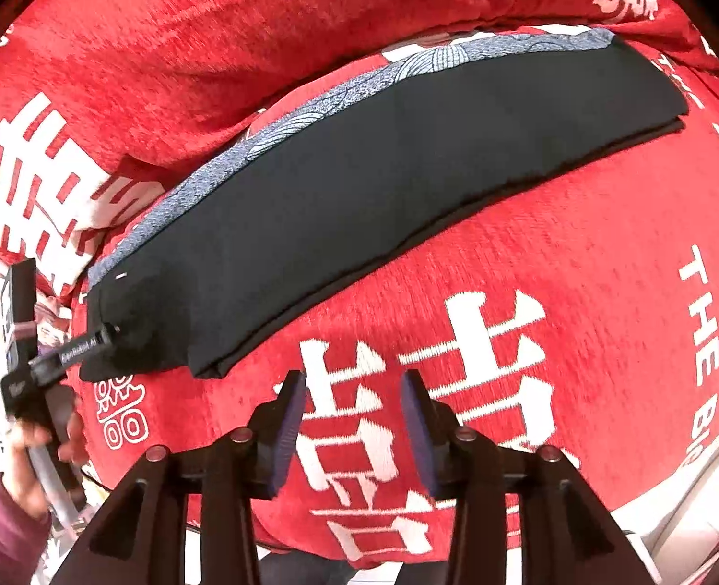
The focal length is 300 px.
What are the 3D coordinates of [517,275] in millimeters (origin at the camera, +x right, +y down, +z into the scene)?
(101, -12, 170)

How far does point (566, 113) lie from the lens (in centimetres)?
16.3

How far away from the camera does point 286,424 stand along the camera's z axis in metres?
0.09

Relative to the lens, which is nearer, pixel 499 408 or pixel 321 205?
pixel 499 408

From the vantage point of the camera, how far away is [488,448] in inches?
2.61

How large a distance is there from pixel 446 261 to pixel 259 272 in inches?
5.64

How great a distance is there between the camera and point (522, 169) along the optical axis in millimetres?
173

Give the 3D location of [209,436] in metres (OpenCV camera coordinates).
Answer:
(-0.155, 0.148, 0.252)

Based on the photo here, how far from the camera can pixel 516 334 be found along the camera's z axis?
0.543 feet

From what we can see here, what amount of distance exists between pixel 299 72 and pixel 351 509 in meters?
0.42

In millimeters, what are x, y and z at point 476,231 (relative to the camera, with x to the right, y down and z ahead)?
(77, -40, 182)

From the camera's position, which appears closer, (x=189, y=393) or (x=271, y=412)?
(x=271, y=412)

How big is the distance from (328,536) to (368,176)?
1.010 ft

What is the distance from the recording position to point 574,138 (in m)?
0.16

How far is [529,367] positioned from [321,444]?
0.15m

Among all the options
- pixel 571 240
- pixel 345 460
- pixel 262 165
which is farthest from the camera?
pixel 262 165

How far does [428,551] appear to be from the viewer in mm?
175

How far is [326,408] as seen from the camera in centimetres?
19.9

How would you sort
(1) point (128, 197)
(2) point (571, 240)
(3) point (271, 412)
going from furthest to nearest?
(1) point (128, 197) → (2) point (571, 240) → (3) point (271, 412)

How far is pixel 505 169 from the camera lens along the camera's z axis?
176 millimetres

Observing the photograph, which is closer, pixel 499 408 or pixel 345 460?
pixel 499 408

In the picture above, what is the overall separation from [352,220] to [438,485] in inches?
7.00

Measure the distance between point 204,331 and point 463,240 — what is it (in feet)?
0.74
